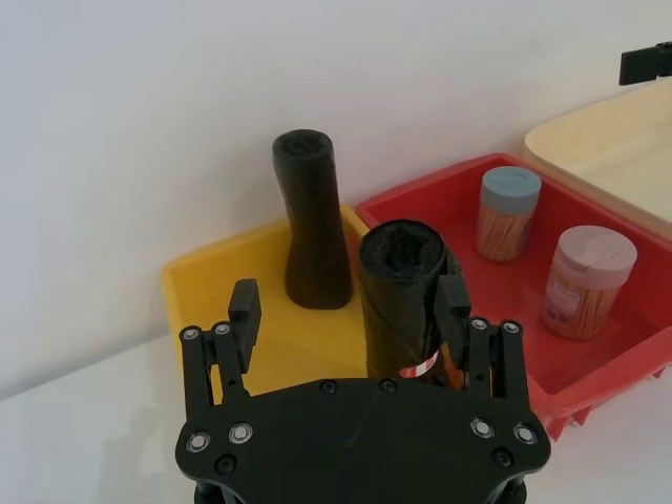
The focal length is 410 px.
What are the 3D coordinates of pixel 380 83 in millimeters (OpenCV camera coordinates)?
(39, -147, 355)

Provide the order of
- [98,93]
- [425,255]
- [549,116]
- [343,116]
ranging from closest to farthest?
[425,255], [98,93], [343,116], [549,116]

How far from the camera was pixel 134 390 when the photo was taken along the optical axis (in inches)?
13.44

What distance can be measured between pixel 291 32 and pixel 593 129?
16.16 inches

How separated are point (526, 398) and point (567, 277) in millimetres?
207

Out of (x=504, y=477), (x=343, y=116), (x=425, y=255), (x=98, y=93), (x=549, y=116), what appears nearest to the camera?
(x=504, y=477)

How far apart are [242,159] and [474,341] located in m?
0.249

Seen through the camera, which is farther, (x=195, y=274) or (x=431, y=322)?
(x=195, y=274)

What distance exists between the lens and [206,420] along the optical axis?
11.0cm

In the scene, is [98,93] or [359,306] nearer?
[98,93]

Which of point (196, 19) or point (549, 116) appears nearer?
point (196, 19)

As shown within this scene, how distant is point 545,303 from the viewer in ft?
1.102

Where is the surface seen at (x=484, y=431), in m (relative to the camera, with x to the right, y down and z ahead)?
(0.038, 0.045, 0.104)

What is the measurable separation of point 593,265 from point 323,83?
24.2 centimetres

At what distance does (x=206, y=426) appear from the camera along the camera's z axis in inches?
4.28

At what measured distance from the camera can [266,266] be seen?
1.306 feet

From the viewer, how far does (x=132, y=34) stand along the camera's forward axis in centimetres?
25.4

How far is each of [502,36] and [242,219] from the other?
11.83 inches

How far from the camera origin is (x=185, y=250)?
1.180ft

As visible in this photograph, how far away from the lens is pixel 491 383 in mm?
140

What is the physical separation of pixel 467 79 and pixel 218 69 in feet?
0.785

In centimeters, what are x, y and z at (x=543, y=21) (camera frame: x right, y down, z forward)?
(20.5, -22.9, 40.4)

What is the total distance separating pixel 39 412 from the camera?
32.5 cm
